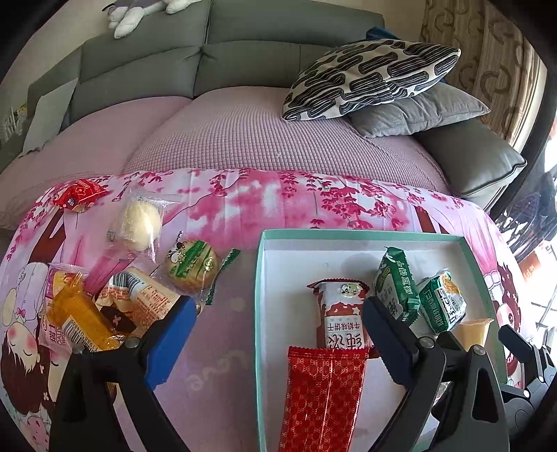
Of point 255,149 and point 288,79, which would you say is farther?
point 288,79

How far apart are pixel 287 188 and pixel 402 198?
18.6cm

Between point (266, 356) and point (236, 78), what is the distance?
0.858m

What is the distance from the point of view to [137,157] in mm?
352

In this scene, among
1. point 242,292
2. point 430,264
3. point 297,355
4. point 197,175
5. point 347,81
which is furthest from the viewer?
point 347,81

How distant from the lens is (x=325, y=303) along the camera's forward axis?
0.165 metres

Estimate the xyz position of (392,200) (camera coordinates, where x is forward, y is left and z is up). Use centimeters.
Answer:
(28.5, -17.2, 5.9)

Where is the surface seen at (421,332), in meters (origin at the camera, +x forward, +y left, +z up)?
(0.173, -0.151, -0.098)

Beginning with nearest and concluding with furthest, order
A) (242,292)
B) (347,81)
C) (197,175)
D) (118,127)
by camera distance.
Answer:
(242,292), (197,175), (347,81), (118,127)

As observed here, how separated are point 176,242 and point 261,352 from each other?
0.470 feet

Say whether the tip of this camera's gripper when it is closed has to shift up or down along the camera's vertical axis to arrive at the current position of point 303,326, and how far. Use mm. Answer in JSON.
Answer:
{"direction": "down", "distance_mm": 41}

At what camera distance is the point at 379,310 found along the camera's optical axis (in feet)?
0.296

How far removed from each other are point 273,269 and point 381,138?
0.398 meters

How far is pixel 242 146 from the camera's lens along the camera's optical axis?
13.66 inches

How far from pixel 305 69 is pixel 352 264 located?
50.7 centimetres

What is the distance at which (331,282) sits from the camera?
0.176 metres

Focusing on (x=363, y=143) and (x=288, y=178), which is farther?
(x=363, y=143)

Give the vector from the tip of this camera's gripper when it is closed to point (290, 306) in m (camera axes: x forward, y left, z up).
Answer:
(0.056, -0.012, -0.026)

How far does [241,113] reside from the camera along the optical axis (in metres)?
0.418

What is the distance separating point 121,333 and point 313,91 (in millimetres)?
495

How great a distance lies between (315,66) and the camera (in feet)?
1.239

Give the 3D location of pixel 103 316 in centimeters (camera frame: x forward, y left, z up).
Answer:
(13.1, 15.2, -6.7)

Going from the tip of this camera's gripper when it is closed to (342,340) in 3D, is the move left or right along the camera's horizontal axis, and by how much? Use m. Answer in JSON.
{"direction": "right", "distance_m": 0.050}

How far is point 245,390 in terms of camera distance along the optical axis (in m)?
0.139

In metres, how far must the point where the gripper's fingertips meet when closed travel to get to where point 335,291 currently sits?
0.063

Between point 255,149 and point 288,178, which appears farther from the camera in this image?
point 255,149

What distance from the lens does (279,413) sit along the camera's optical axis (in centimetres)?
12.7
